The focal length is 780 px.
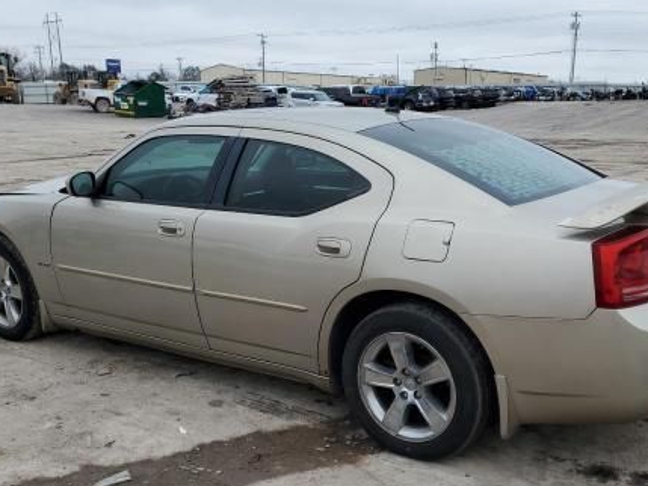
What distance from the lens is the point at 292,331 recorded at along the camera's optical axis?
3714mm

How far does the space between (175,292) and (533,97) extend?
68328 millimetres

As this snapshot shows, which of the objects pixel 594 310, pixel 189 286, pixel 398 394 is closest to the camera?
pixel 594 310

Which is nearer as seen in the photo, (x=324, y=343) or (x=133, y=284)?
(x=324, y=343)

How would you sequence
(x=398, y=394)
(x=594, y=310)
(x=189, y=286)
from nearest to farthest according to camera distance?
(x=594, y=310)
(x=398, y=394)
(x=189, y=286)

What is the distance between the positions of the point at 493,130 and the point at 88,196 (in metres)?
2.35

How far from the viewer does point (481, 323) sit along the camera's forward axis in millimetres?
3081

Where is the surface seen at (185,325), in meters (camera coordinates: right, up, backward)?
(-0.73, -0.44, -4.17)

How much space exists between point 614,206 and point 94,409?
277 cm

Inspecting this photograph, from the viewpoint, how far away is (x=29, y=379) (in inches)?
179

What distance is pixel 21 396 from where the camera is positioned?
4322 mm

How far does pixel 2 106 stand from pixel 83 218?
1960 inches

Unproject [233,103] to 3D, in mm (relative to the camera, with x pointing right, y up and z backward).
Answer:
(-4770, 7382, -42119)

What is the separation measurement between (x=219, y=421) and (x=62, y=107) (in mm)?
51215

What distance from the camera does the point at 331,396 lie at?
419cm

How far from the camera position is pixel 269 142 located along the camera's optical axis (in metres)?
3.98

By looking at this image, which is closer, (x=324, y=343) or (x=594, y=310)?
(x=594, y=310)

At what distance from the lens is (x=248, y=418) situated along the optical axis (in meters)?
3.94

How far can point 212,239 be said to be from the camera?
12.9 ft

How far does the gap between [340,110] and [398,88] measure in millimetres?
48578

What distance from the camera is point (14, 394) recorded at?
4.35 metres

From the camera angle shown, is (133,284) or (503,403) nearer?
(503,403)

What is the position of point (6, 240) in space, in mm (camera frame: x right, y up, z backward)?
(-2021, 11, -5122)
